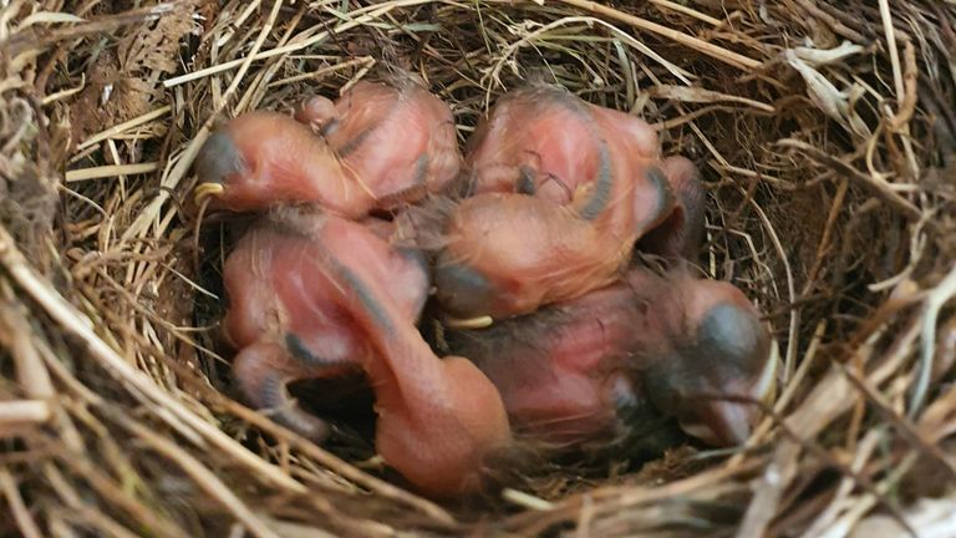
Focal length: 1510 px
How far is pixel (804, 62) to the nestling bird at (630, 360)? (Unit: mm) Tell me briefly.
The vector from pixel (804, 62) to the nestling bird at (630, 360) has a length of 56 mm.

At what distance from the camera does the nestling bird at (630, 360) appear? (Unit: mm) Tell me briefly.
The camera sees the nestling bird at (630, 360) at a depth of 216 mm.

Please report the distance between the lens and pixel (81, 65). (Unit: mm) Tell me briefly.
Looking through the camera, pixel (81, 65) is about 232 mm away.

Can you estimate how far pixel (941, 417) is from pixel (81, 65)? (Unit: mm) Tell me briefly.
The distance of pixel (81, 65) from pixel (941, 417) is about 136 mm.

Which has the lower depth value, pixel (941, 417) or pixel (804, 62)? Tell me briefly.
Pixel (941, 417) and pixel (804, 62) differ in depth, and the closer of them is pixel (941, 417).

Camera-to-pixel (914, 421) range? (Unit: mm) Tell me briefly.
In camera coordinates, pixel (914, 421) has a depth of 180 mm.

